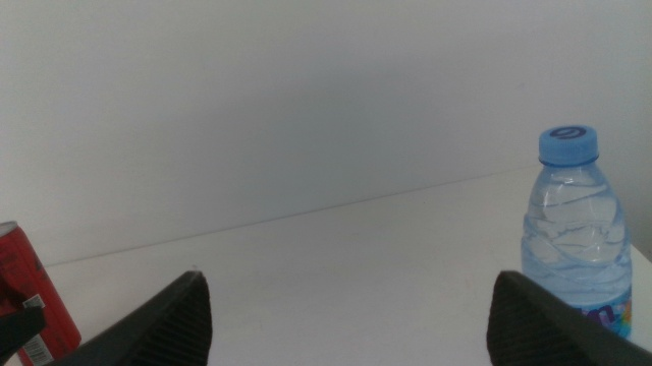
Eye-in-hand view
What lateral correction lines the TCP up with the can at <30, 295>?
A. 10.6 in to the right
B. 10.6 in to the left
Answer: B.
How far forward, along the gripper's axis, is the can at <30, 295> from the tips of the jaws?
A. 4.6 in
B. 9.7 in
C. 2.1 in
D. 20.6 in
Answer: B.
